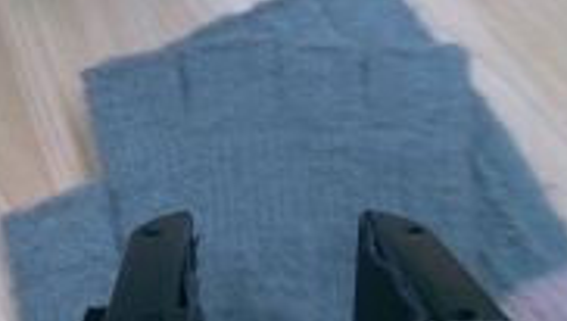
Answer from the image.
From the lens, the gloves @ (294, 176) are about 15.6 centimetres away.
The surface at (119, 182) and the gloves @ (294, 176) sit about 4.1 centimetres from each other.
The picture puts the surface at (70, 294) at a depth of 14.9 centimetres.
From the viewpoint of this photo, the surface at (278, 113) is 16.0 centimetres away.
